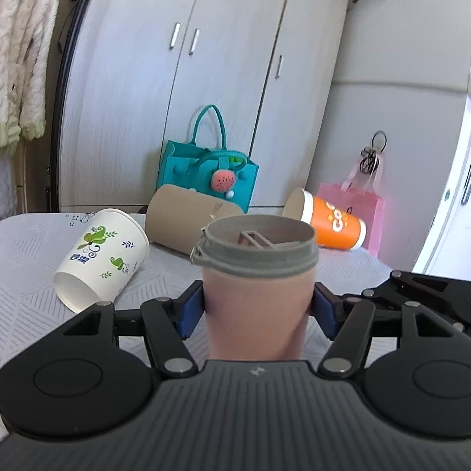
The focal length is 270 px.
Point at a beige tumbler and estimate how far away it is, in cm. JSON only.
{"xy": [176, 215], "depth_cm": 28.4}
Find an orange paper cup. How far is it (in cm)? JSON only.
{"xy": [342, 231], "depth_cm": 42.0}
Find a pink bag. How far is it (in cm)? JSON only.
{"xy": [364, 203], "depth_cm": 89.1}
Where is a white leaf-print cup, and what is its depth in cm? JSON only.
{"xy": [112, 247], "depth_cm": 19.1}
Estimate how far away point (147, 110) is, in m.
0.751
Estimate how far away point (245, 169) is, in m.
0.808
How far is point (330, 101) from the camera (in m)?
1.134
